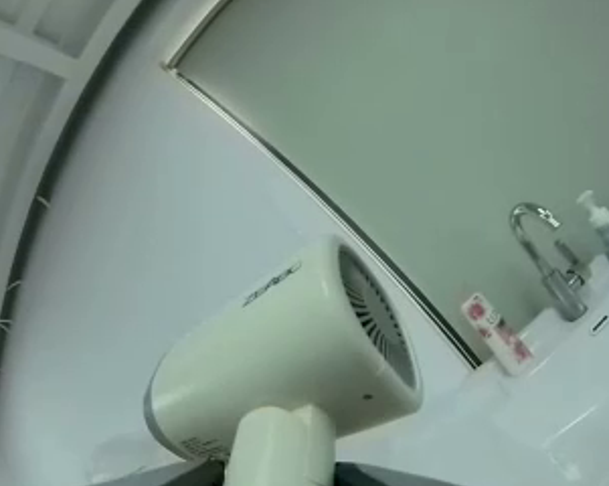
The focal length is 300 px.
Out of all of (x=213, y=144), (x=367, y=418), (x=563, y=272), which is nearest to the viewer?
(x=367, y=418)

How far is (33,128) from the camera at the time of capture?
1251mm

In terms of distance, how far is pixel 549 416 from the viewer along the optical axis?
39.0cm

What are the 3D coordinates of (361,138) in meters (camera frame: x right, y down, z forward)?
(0.173, -0.323, 0.948)

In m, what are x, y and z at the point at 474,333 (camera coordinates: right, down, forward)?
(0.466, 0.225, 0.749)

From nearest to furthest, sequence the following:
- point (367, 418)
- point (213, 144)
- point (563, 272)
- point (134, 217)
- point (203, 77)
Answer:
point (367, 418)
point (563, 272)
point (213, 144)
point (134, 217)
point (203, 77)

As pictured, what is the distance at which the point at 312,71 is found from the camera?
1.048 metres

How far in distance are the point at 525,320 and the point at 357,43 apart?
100.3 centimetres

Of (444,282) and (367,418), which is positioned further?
(444,282)

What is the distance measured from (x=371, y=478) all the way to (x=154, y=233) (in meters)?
1.143

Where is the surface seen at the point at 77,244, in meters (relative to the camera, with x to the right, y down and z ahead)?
(-1.082, -0.043, 1.272)

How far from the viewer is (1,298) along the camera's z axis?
1.464 metres

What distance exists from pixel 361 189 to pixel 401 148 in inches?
6.62

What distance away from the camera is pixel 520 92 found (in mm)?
792

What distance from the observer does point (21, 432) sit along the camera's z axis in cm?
156.2

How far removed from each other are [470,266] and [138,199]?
3.807 feet

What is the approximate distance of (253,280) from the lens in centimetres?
87.1

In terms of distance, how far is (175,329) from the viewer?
0.969 metres

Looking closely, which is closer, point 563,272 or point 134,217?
point 563,272

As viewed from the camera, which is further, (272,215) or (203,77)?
(203,77)

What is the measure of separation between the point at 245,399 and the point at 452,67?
1092 millimetres

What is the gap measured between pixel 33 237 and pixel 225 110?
1.441m

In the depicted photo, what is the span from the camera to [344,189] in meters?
0.948
